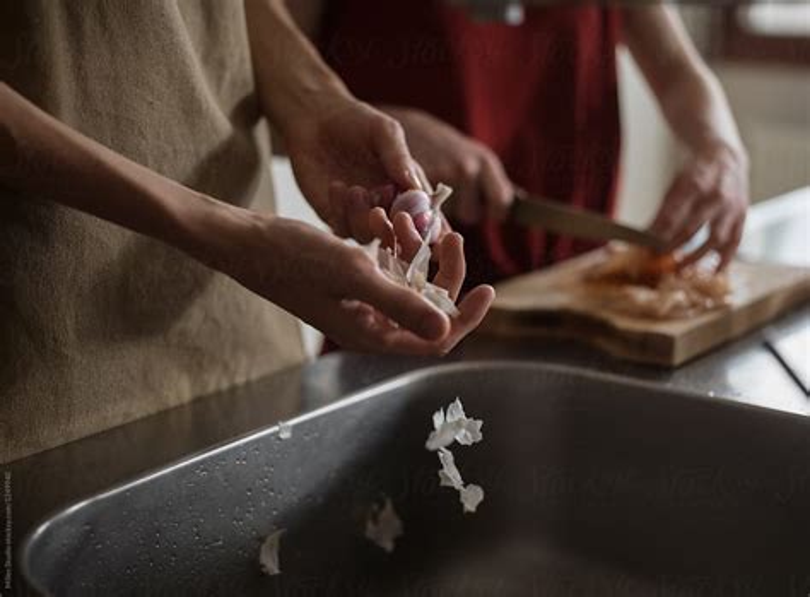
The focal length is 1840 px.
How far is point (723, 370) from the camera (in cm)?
174.7
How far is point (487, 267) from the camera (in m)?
2.28
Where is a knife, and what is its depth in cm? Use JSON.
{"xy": [576, 223], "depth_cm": 194.9}
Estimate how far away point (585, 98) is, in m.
2.39
